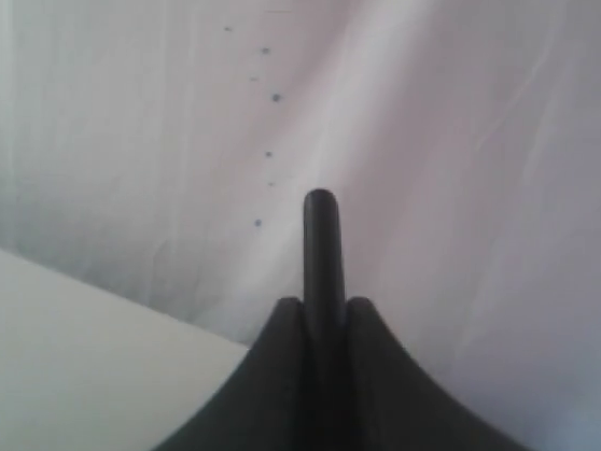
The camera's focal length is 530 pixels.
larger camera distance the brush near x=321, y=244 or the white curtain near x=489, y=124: white curtain
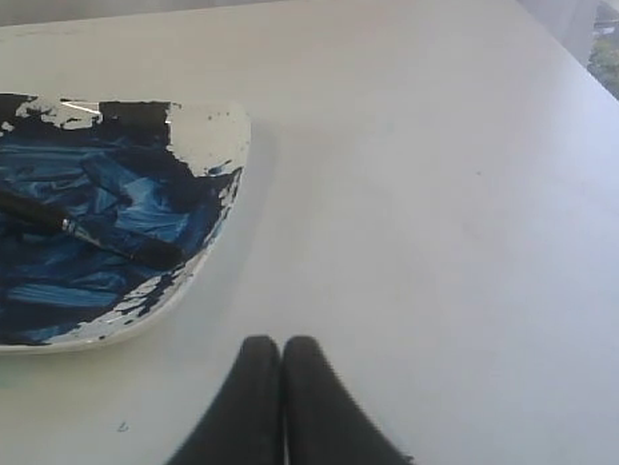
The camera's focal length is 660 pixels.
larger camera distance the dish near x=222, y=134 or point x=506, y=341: dish near x=222, y=134
